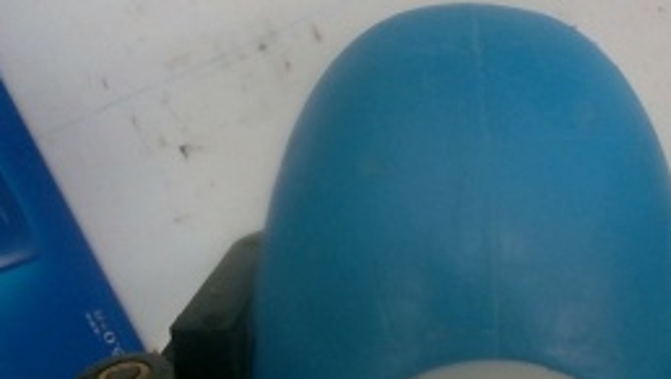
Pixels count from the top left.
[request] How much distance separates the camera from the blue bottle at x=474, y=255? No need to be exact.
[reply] 3 in
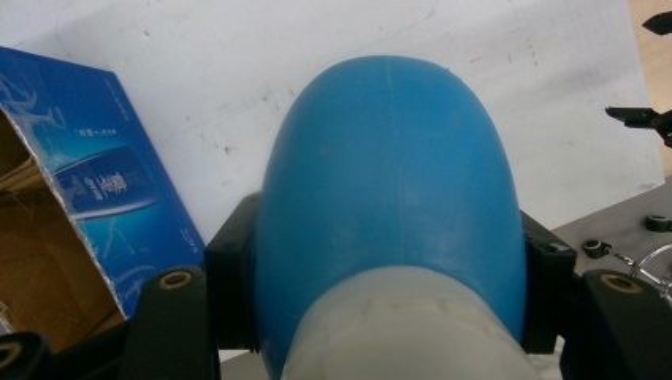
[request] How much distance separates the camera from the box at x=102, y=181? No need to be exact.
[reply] 12 in
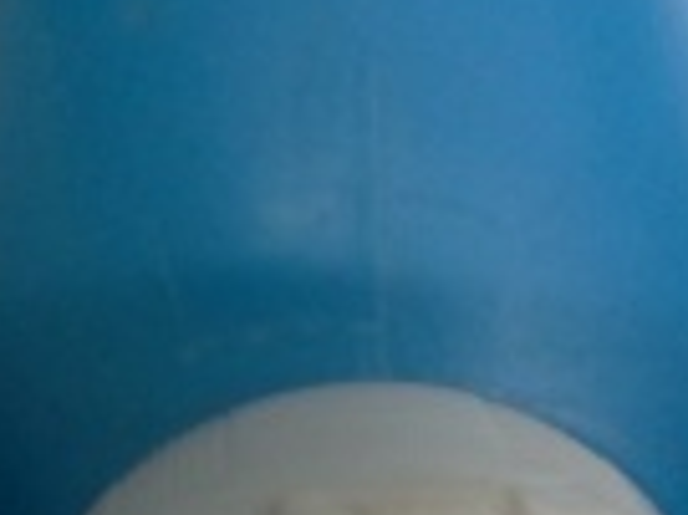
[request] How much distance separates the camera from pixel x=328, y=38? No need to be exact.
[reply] 3 in
